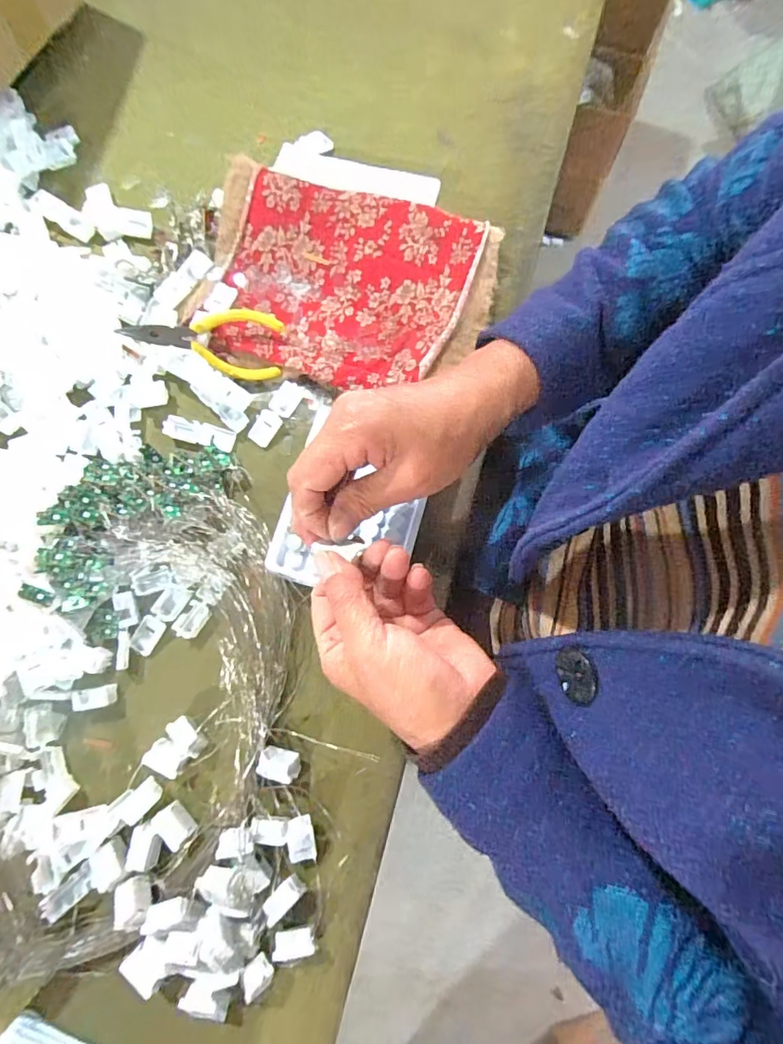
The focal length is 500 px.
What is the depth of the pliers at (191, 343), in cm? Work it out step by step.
Opposite edges: (123, 326), (281, 334)
True span parallel to the image plane ≈ 12.6 cm
Span in the image = √((281 - 123)² + (334 - 326)²) = 158 px
Depth = focal length · true span / span in the image = 500 · 12.6 / 158 = 39.9 cm
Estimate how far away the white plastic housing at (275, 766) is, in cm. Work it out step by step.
Opposite edges: (257, 760), (300, 771)
True span parallel to the image plane ≈ 3.0 cm
Span in the image = √((300 - 257)² + (771 - 760)²) = 44 px
Depth = focal length · true span / span in the image = 500 · 3.0 / 44 = 34.1 cm
